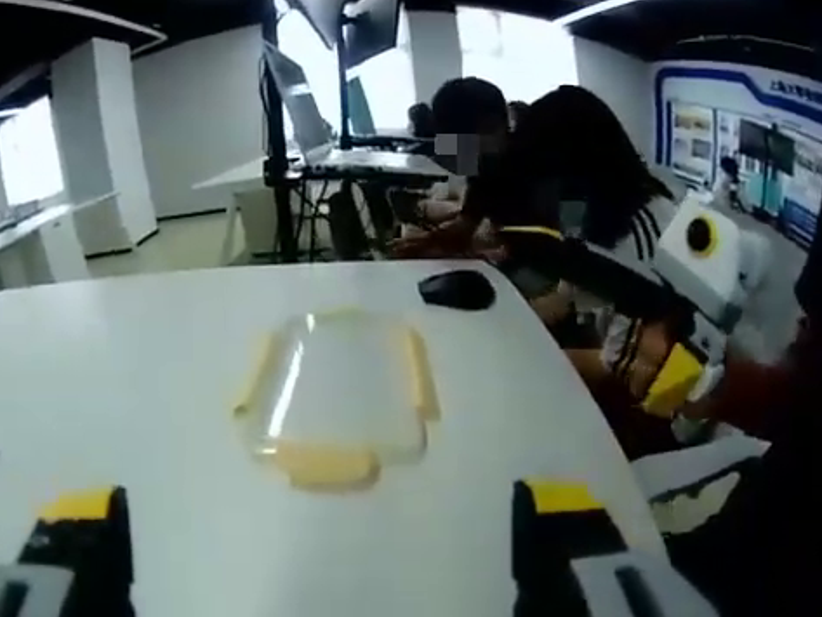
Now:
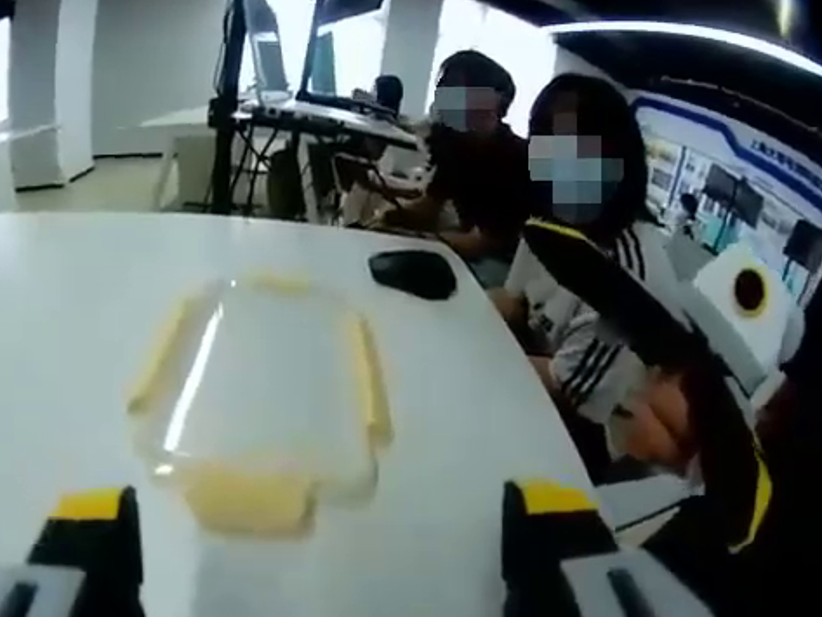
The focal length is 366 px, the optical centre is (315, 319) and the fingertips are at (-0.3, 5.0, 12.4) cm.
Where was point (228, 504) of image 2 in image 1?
[312, 470]
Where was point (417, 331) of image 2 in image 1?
[463, 337]
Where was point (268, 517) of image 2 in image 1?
[342, 476]
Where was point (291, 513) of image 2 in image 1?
[359, 473]
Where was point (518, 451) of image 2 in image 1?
[552, 429]
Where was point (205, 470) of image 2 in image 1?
[295, 449]
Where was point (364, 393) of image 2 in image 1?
[413, 384]
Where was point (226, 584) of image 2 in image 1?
[309, 524]
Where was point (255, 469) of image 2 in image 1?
[333, 444]
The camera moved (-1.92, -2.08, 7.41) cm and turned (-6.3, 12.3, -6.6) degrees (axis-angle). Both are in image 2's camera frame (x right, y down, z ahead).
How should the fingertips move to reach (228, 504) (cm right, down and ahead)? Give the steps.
Same point in image 1: (312, 470)
Lens distortion: too large to triangulate
Estimated depth ≈ 16.1 cm
Right of the camera ≈ -4.3 cm
Down from the camera ≈ 9.2 cm
From the fingertips = (right, down, depth) − fingertips = (-4.3, 9.2, 16.1) − (-0.3, 5.0, 12.4) = (-4.0, 4.2, 3.7) cm
Between the fingers? no
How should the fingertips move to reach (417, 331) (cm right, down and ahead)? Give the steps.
Same point in image 1: (463, 337)
Lens distortion: too large to triangulate
Estimated depth ≈ 31.5 cm
Right of the camera ≈ 9.1 cm
Down from the camera ≈ 1.0 cm
From the fingertips = (right, down, depth) − fingertips = (9.1, 1.0, 31.5) − (-0.3, 5.0, 12.4) = (9.4, -4.0, 19.1) cm
Between the fingers? no
